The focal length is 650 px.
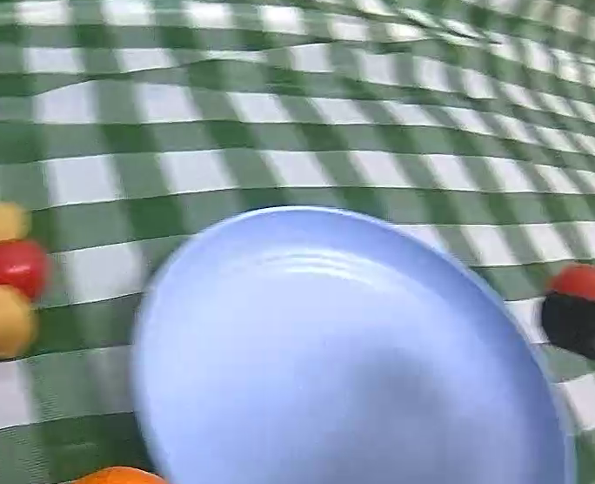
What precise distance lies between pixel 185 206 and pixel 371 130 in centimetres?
16.2

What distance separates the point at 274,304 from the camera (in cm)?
28.8

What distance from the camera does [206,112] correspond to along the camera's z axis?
1.233 feet

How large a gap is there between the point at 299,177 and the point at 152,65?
123 mm

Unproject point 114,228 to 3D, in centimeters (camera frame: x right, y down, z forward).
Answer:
(-8.5, -0.7, 29.4)

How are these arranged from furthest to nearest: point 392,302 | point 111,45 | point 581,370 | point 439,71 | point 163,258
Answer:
point 439,71, point 111,45, point 581,370, point 392,302, point 163,258

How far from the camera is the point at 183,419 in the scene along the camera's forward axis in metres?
0.229

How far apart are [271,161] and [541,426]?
19.9 cm

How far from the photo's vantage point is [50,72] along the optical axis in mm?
358

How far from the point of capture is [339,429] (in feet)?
0.844

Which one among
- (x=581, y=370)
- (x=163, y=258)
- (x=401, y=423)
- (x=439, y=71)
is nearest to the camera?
(x=401, y=423)

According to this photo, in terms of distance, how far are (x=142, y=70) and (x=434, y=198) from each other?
0.644ft

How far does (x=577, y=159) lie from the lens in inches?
21.14

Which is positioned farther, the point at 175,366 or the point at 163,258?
the point at 163,258

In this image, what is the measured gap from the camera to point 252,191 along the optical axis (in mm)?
339

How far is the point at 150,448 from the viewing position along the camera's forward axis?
197 mm

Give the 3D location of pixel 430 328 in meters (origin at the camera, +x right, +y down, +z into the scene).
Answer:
(0.066, 0.040, 0.312)

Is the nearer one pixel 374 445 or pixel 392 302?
pixel 374 445

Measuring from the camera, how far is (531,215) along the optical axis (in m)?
0.439

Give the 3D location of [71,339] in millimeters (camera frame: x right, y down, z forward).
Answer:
(-90, 38, 245)

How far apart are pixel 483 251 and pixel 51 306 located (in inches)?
10.15

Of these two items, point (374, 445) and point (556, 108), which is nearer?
point (374, 445)

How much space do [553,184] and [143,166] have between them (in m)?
0.319
